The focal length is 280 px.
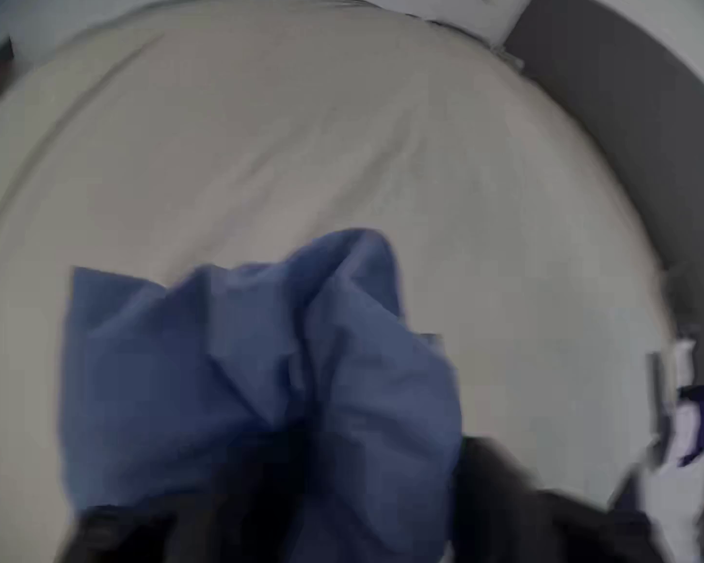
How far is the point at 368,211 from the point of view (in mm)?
196

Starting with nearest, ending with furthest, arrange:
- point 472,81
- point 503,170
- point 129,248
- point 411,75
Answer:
1. point 129,248
2. point 503,170
3. point 411,75
4. point 472,81

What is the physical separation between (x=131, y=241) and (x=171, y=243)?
3.0cm

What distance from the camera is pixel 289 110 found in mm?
225

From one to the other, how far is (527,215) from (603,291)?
17.8 cm

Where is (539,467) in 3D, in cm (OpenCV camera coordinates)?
(16.2, 15.8, 16.3)

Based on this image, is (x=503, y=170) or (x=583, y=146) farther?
(x=583, y=146)

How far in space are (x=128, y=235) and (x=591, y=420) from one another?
1.460 feet

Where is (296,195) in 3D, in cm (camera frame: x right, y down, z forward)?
(-3.8, -6.0, 18.4)

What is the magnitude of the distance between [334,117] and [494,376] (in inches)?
10.40

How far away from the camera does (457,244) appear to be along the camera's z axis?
0.689ft

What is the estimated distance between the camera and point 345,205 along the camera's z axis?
7.56 inches

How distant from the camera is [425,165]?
242 mm

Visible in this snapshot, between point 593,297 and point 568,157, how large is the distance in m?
0.386

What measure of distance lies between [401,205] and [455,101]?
0.286 m

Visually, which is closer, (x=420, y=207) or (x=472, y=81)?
(x=420, y=207)

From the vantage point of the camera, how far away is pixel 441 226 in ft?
0.697

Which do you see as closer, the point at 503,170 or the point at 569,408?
the point at 569,408

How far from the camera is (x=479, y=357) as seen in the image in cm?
17.5

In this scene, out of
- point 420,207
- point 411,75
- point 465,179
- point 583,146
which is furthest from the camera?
point 583,146

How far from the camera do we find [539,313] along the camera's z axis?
21.3 cm

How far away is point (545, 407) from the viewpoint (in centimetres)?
18.2

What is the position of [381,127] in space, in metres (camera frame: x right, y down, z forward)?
(0.028, -0.155, 0.250)
